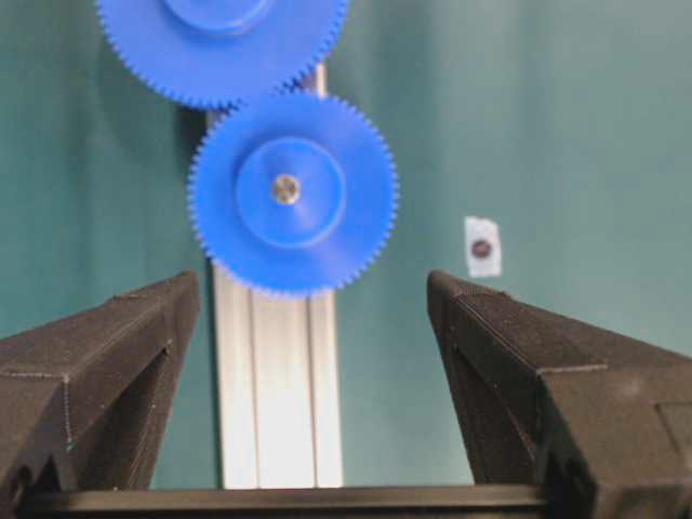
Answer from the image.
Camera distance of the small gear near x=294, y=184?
About 0.305 meters.
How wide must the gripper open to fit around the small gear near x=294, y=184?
I'd estimate 0.100 meters.
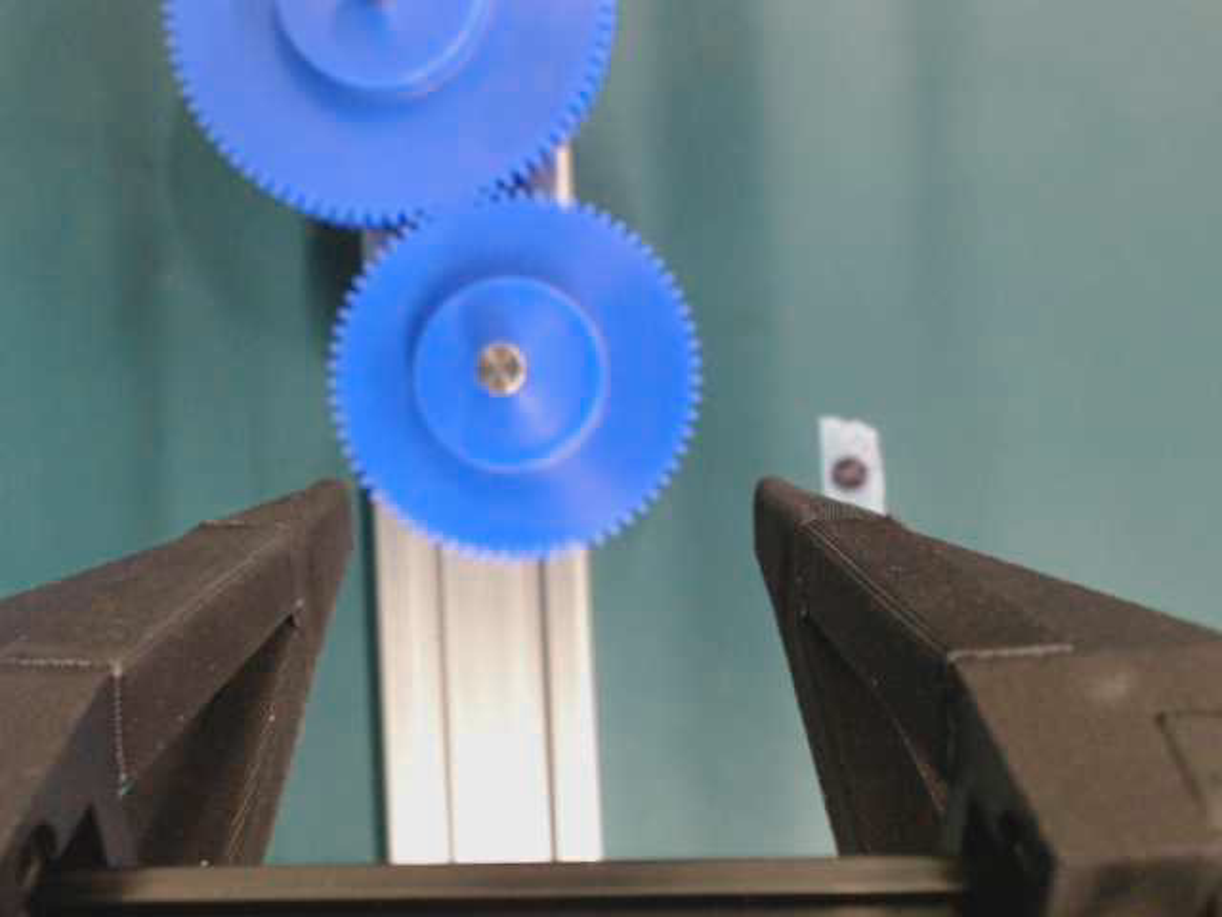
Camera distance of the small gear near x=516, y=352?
About 0.304 meters.
